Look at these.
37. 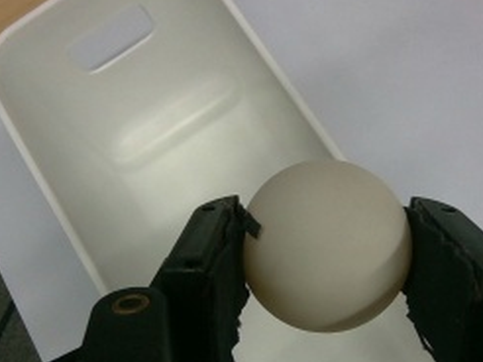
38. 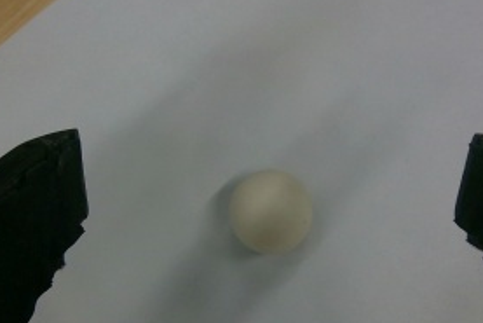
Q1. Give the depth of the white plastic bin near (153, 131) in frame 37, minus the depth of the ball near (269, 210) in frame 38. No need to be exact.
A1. 86 millimeters.

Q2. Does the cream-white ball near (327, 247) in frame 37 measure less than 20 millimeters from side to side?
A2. No.

